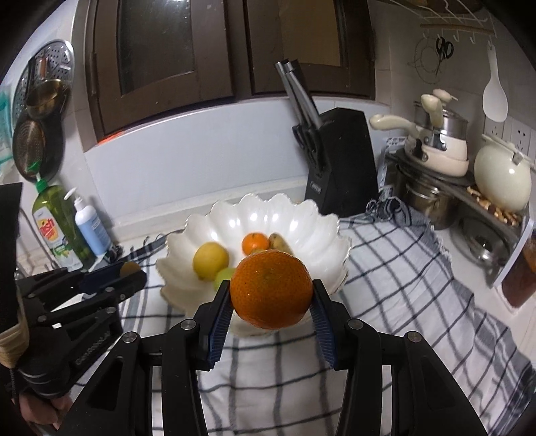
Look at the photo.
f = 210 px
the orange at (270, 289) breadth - 42 mm
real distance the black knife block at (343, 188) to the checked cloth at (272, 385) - 359 mm
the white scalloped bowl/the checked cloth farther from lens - the white scalloped bowl
